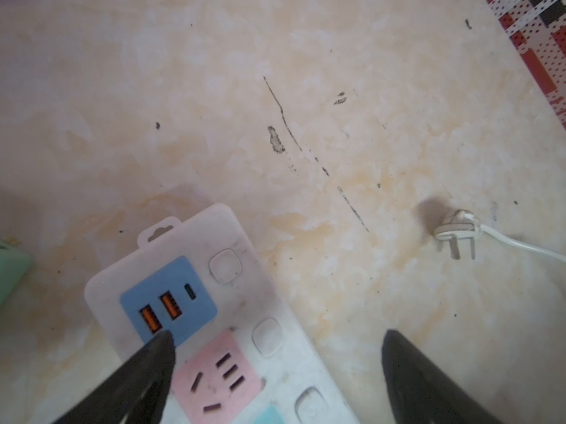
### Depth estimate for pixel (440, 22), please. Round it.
28 centimetres.

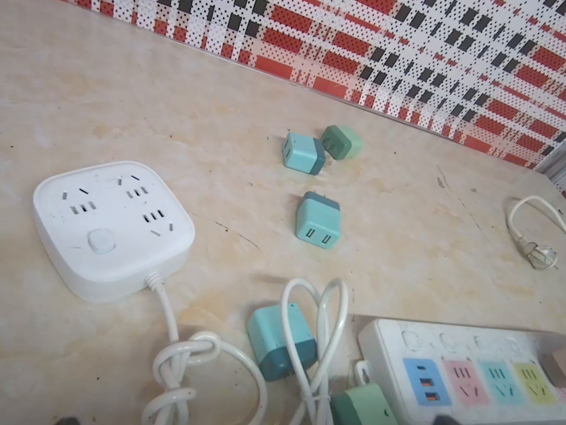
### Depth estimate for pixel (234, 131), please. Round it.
44 centimetres.

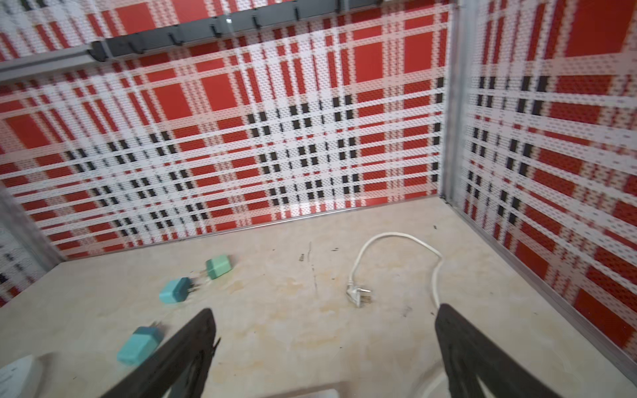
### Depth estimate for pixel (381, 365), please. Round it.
29 centimetres.

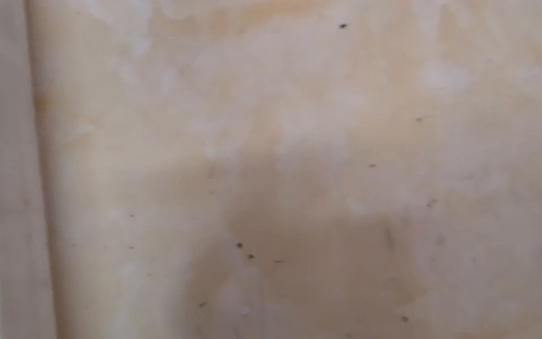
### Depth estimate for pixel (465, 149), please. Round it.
13 centimetres.

